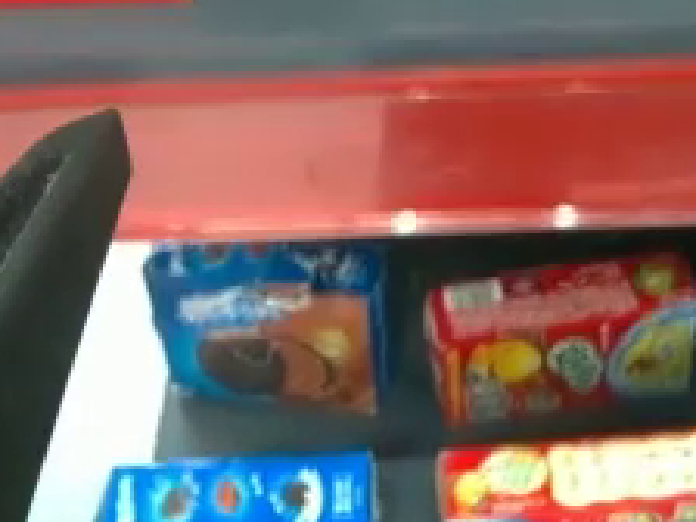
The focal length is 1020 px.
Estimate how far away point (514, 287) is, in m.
0.573
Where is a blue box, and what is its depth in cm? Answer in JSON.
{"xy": [265, 309], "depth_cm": 58.0}
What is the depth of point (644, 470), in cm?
50.6
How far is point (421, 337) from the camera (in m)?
0.638
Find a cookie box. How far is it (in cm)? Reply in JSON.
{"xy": [570, 511], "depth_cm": 49.9}
